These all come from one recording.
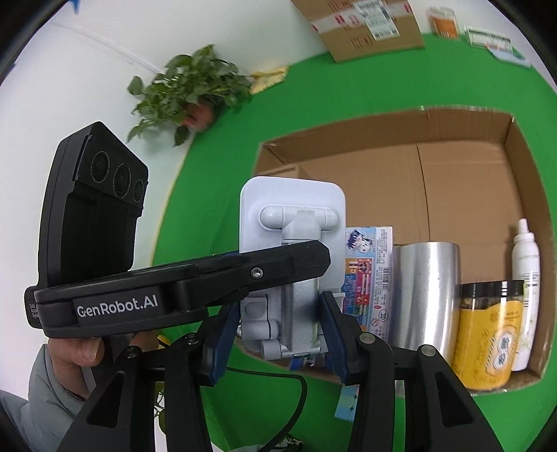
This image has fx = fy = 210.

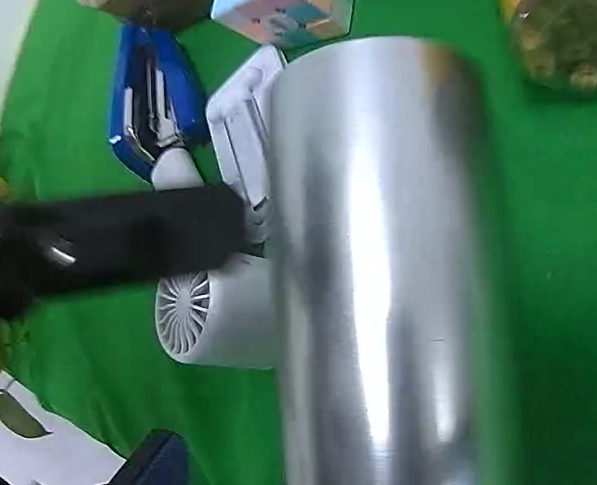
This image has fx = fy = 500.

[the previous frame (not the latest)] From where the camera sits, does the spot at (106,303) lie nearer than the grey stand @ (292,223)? Yes
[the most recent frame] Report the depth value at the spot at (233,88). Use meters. Approx. 0.294 meters
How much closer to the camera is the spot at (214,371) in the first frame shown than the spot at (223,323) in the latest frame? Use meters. 0.147 meters
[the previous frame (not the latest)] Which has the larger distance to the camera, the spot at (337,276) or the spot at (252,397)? The spot at (252,397)
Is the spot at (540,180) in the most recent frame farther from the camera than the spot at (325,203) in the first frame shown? Yes
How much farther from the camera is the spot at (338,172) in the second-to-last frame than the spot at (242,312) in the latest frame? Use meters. 0.155 meters
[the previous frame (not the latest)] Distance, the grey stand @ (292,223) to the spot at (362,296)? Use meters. Approx. 0.207 meters
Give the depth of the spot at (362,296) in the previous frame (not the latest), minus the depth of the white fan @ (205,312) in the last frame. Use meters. 0.056 meters
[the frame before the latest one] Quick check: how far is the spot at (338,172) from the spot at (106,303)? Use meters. Approx. 0.391 meters
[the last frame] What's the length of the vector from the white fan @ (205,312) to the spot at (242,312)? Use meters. Approx. 0.017 meters
